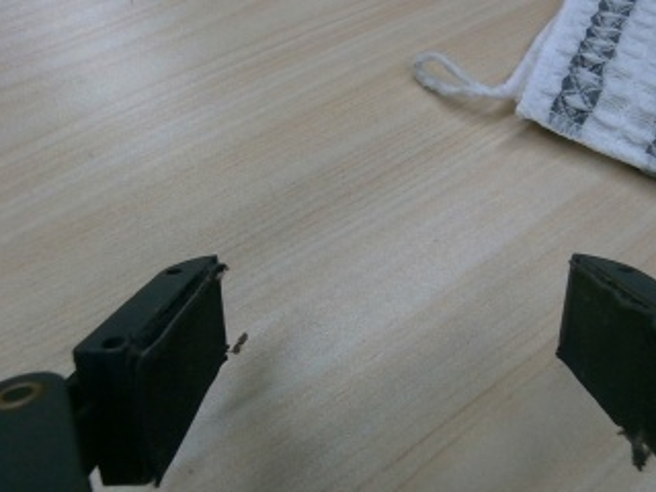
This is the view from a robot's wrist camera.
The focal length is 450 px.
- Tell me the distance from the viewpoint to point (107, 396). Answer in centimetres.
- About 6.5 centimetres.
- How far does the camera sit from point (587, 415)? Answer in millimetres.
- About 98 millimetres.
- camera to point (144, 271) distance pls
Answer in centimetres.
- About 12.1 centimetres.
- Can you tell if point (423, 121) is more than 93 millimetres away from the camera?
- Yes.
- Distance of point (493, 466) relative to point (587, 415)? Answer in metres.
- About 0.026 metres.
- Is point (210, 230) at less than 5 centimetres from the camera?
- No.
